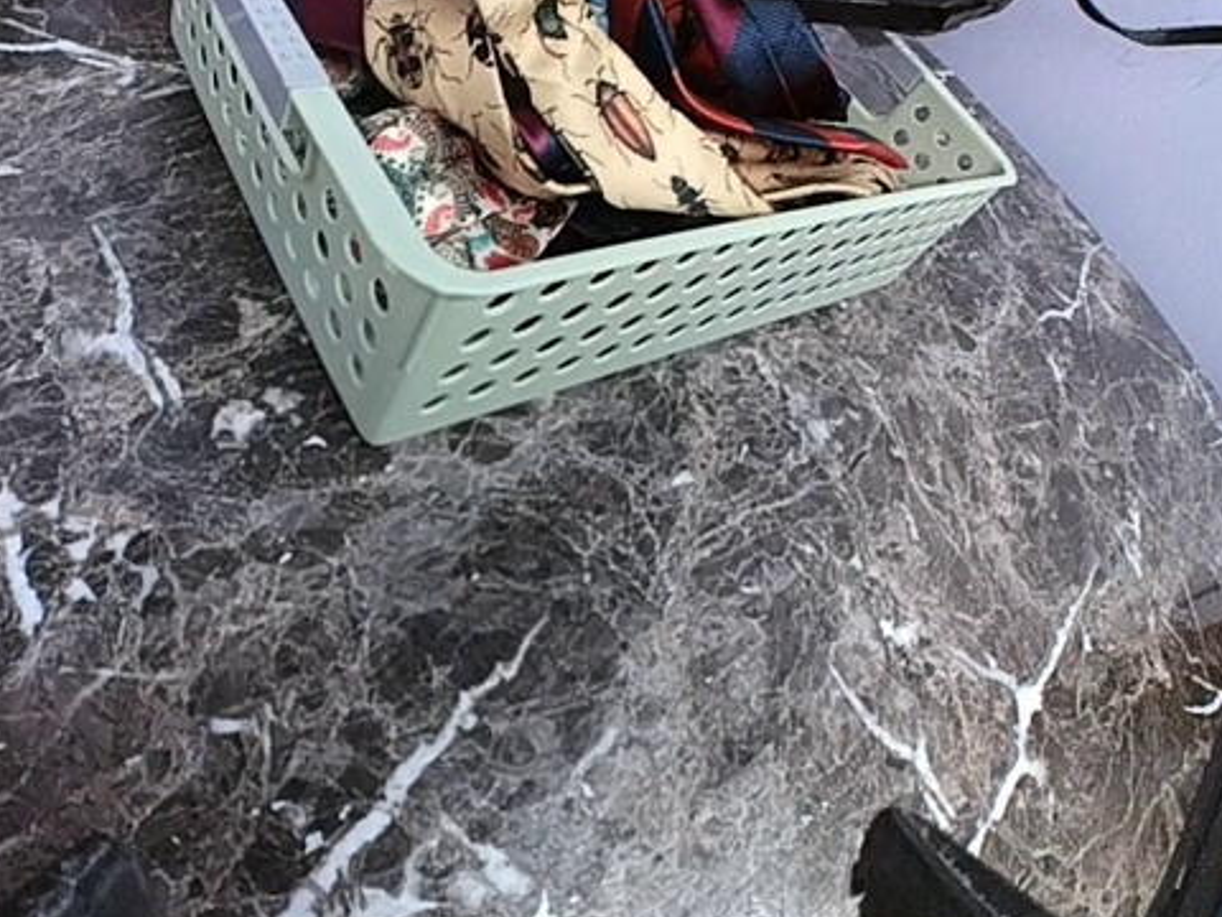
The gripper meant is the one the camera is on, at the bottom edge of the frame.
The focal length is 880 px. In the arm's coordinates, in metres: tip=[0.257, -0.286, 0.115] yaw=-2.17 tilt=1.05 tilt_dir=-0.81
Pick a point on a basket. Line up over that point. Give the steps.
Basket: pixel (426, 342)
Going straight down, the gripper lands at: (348, 913)
Gap right in the image: about -0.001 m
Gap up in the image: about 0.113 m
Image right, in the arm's axes = (cos(yaw), sin(yaw)) = (cos(-2.17), sin(-2.17)) = (-0.564, -0.826)
Image up, in the arm's axes = (-sin(yaw), cos(yaw)) = (0.826, -0.564)
Move = gap right * image right + gap up * image up = -0.001 * (-0.564, -0.826) + 0.113 * (0.826, -0.564) = (0.094, -0.063) m
New position = tip + move = (0.257, -0.286) + (0.094, -0.063) = (0.351, -0.349) m
Distance to move = sqrt(0.094^2 + (-0.063)^2) = 0.113 m
Lined up before moving (within 0.02 m)? 0.113 >= 0.02, so no
